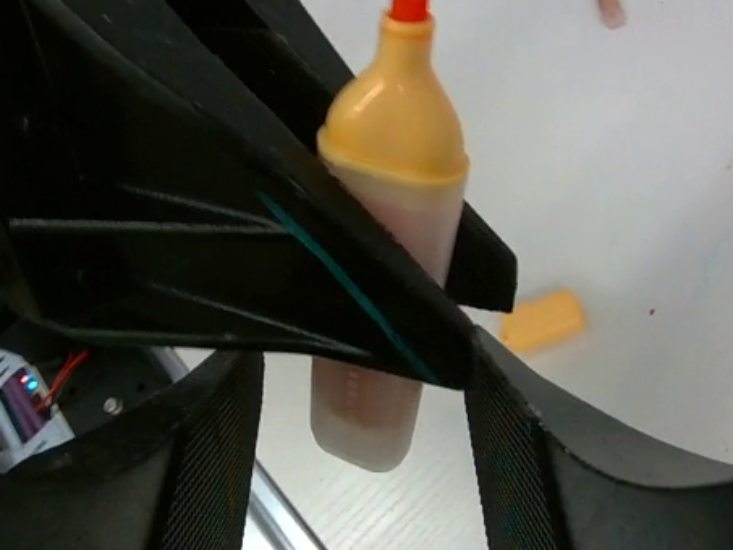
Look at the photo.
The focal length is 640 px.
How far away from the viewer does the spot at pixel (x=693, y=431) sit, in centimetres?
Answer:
~29.7cm.
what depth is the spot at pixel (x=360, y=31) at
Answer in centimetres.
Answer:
~46.8cm.
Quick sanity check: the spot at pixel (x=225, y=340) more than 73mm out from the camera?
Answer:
Yes.
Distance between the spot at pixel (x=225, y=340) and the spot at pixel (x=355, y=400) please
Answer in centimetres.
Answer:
~2.6cm.
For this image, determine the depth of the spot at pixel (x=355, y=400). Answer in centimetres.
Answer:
~11.8cm.
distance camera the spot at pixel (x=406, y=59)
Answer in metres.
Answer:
~0.079m.
